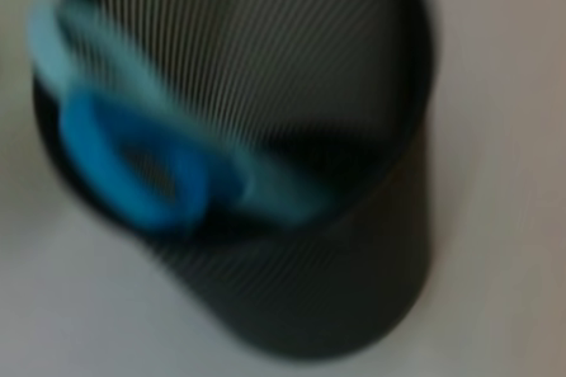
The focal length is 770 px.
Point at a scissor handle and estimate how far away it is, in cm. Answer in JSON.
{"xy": [100, 126], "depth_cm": 14.6}
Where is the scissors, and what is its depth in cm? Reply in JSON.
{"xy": [133, 113], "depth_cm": 15.6}
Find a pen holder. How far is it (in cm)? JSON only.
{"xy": [317, 78], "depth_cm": 22.2}
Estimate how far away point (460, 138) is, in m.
0.263
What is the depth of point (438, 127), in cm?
26.5
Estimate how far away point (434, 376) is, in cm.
24.1
